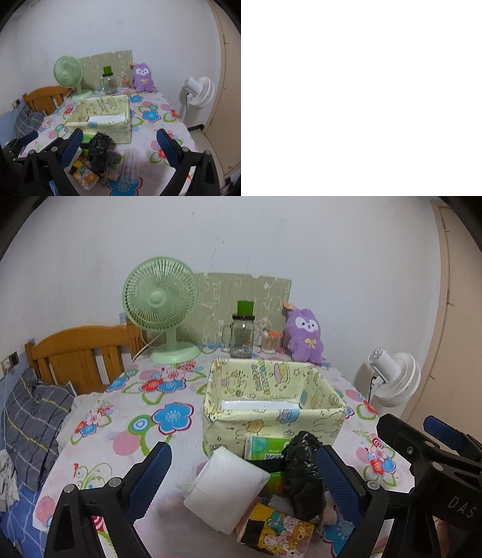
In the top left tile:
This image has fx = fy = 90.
What distance separates the pale yellow fabric storage box near (x=105, y=125) from the camera?
A. 401 mm B. 227 mm
Answer: B. 227 mm
Between the white fan near (x=199, y=92) and the cartoon bear packet near (x=84, y=176), which is nearer the lens?
A. the cartoon bear packet B. the white fan
Answer: A. the cartoon bear packet
the purple plush toy near (x=142, y=78) how wide
A. 573 mm B. 124 mm C. 267 mm
Answer: B. 124 mm
